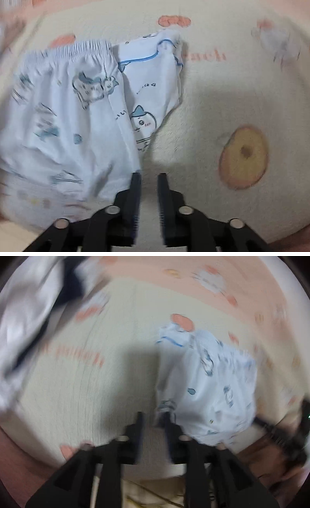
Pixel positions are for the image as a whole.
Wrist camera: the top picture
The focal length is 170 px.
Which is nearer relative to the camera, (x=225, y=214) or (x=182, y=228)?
(x=182, y=228)

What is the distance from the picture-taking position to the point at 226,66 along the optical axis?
0.184 metres

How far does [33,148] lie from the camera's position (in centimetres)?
14.3

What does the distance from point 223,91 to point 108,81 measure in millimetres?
123

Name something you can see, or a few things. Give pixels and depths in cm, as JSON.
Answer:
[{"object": "blanket", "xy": [229, 99], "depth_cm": 17.0}]

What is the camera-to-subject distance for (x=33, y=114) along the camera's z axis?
147mm

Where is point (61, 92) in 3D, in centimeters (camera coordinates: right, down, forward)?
(-9.4, -3.6, 14.8)

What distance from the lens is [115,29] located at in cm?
22.2

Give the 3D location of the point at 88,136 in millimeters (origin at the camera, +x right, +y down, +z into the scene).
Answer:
(-60, 9, 143)

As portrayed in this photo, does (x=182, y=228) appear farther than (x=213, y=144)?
No

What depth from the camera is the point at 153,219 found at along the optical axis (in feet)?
0.457

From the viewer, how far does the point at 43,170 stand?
0.136 metres

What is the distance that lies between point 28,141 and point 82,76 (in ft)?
0.306

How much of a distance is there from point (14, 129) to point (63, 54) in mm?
107

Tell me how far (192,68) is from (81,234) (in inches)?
7.45

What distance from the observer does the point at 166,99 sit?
0.505ft

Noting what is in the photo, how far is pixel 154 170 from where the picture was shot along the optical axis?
0.145 meters
